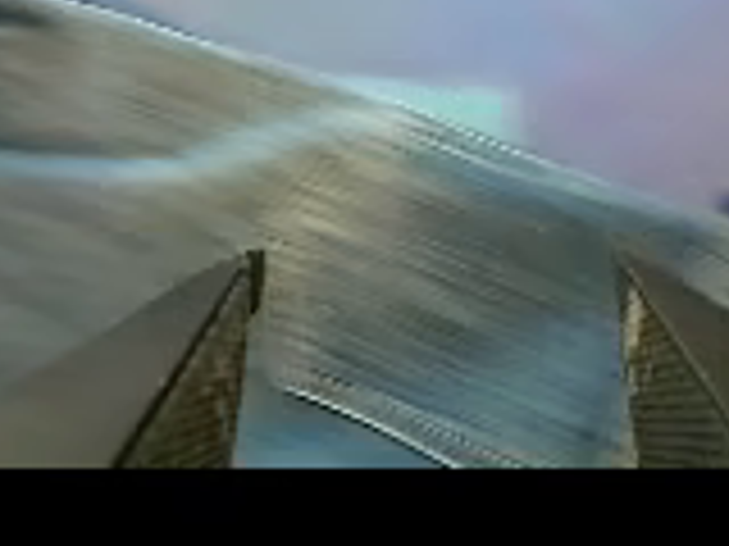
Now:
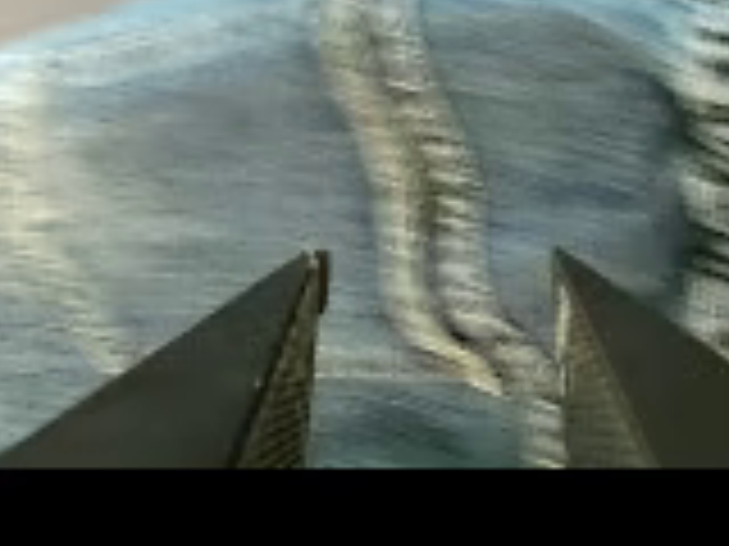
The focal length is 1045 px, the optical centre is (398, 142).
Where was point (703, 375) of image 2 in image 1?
on the gripper
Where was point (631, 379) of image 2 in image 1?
on the gripper
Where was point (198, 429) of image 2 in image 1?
on the gripper
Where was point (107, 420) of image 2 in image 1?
on the gripper
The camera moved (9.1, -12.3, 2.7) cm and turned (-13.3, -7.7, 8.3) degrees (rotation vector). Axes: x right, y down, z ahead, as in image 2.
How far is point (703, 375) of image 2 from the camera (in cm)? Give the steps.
Match in image 1: it moves with the camera, so can't triangulate
Depth ~ 11.1 cm
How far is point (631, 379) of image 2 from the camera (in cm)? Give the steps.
Match in image 1: it moves with the camera, so can't triangulate
Depth ~ 11.0 cm
